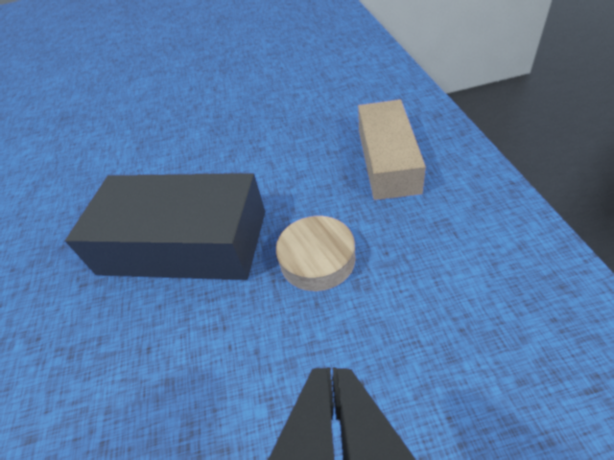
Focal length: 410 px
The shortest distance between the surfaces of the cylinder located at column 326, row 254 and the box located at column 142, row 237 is 2.3 cm.
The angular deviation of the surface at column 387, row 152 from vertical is 90 deg.
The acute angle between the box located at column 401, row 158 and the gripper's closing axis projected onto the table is 87 deg.
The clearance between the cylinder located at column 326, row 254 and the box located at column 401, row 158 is 4.9 cm.
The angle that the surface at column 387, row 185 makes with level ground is 90 deg.
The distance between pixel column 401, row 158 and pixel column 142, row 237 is 21.3 cm.
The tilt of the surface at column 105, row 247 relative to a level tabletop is 90 deg.
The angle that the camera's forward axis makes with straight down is 42 deg.
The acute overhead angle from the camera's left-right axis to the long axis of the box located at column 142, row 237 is 7 deg.
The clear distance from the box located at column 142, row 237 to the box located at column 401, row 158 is 9.6 cm.
